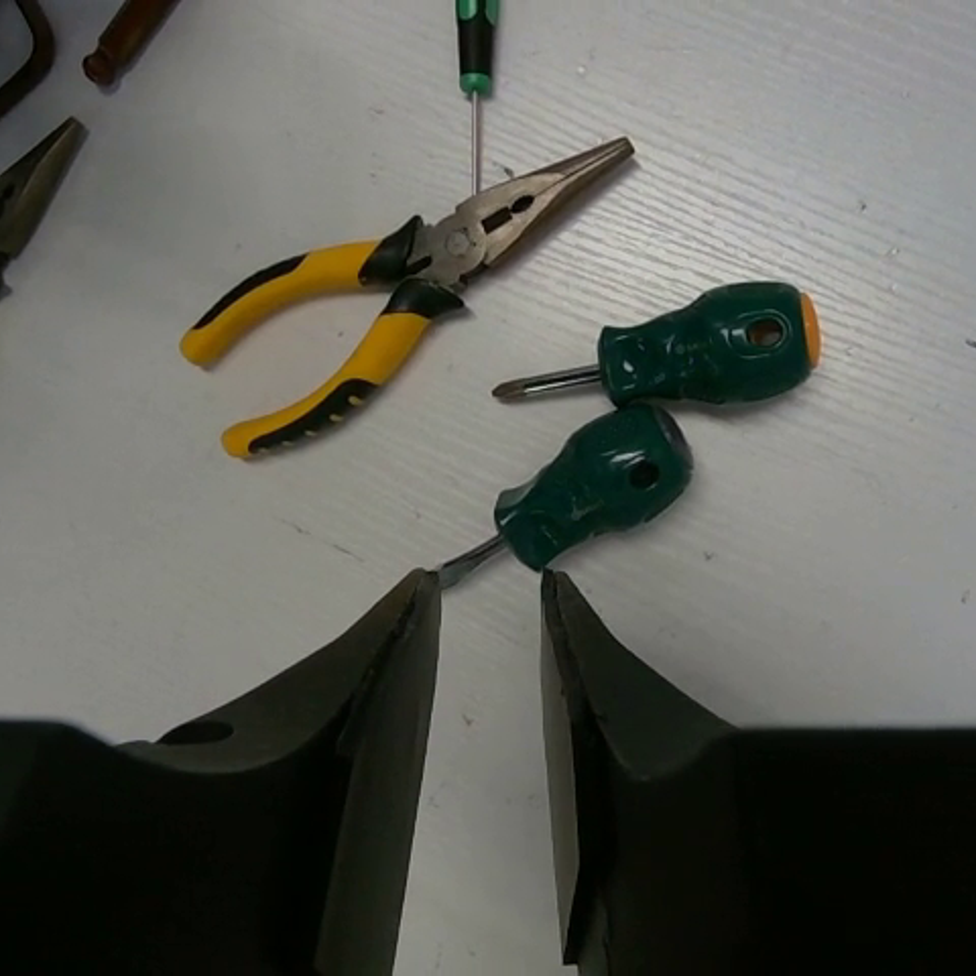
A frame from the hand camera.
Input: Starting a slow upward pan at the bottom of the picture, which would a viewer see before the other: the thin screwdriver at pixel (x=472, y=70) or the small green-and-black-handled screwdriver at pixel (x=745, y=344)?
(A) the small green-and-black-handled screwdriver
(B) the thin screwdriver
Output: A
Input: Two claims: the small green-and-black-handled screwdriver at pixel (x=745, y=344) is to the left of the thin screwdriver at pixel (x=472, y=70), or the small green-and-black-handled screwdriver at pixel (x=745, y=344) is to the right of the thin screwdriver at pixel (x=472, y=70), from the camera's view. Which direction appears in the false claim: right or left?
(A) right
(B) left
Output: B
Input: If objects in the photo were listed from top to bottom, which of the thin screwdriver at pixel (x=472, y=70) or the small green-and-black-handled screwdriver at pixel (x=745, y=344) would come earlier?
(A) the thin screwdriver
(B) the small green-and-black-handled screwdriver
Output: A
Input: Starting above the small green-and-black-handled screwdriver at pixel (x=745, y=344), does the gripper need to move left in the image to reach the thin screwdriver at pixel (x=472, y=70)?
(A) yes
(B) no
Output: A
